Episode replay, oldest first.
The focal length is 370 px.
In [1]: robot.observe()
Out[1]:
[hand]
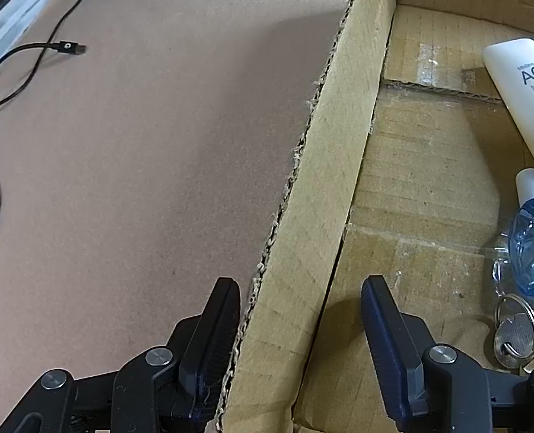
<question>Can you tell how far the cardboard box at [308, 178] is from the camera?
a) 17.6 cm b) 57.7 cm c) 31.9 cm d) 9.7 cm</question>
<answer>d) 9.7 cm</answer>
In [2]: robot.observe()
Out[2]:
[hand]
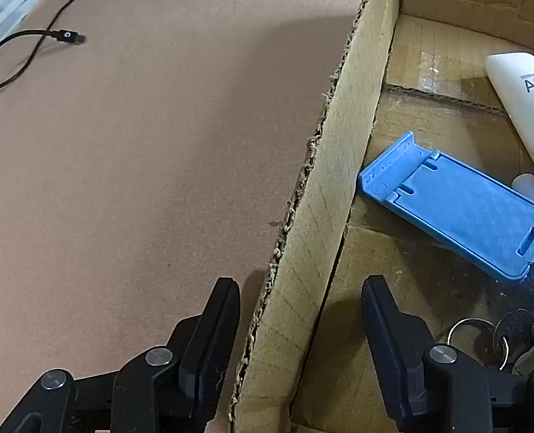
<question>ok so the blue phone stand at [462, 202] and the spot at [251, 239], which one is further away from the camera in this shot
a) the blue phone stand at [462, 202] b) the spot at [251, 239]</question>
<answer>b) the spot at [251, 239]</answer>
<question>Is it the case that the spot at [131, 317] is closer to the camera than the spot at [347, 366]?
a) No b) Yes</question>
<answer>a) No</answer>
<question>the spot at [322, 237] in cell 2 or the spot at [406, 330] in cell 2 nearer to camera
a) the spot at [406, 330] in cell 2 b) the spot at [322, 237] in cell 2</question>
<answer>a) the spot at [406, 330] in cell 2</answer>
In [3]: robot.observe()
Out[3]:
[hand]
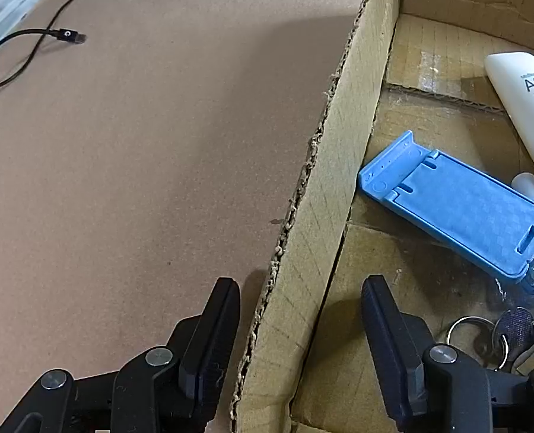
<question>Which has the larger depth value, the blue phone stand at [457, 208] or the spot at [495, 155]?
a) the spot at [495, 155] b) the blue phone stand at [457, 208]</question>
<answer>a) the spot at [495, 155]</answer>
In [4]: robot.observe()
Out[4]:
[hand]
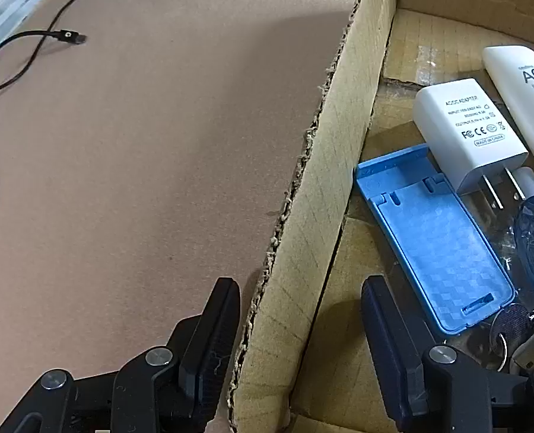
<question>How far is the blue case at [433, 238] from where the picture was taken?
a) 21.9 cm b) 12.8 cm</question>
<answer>b) 12.8 cm</answer>
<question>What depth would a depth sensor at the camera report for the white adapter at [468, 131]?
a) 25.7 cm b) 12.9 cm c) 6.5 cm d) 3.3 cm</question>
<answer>b) 12.9 cm</answer>
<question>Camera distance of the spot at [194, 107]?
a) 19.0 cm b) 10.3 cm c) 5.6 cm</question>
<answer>a) 19.0 cm</answer>
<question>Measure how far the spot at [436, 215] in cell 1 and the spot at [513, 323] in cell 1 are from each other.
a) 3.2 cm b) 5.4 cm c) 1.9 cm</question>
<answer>b) 5.4 cm</answer>
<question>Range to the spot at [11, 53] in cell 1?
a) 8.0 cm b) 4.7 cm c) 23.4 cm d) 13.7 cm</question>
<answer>c) 23.4 cm</answer>
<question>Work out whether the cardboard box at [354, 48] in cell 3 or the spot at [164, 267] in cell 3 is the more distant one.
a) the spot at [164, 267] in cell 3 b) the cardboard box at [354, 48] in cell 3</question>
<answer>a) the spot at [164, 267] in cell 3</answer>
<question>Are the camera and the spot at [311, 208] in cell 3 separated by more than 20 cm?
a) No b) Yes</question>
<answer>a) No</answer>
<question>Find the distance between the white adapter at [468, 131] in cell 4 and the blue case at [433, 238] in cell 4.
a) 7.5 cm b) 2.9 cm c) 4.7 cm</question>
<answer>c) 4.7 cm</answer>
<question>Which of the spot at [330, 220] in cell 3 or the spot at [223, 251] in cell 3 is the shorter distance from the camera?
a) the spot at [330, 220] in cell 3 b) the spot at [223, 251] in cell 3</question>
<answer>a) the spot at [330, 220] in cell 3</answer>
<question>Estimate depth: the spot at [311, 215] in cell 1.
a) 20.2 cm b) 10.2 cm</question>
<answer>b) 10.2 cm</answer>
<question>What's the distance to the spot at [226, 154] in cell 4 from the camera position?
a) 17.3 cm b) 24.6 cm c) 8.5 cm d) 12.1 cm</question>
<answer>a) 17.3 cm</answer>
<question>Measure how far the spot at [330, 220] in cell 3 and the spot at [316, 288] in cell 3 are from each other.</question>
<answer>2.2 cm</answer>
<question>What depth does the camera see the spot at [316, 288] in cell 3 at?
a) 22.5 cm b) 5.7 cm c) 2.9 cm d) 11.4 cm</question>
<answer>d) 11.4 cm</answer>
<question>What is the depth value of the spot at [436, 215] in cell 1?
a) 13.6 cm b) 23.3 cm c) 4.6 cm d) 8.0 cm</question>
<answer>a) 13.6 cm</answer>
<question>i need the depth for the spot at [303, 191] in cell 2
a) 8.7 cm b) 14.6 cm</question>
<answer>a) 8.7 cm</answer>
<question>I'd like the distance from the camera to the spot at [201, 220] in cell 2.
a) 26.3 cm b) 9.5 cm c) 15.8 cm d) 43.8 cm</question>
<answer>c) 15.8 cm</answer>
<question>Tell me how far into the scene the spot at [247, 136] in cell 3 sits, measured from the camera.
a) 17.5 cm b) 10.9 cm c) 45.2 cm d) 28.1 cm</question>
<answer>a) 17.5 cm</answer>
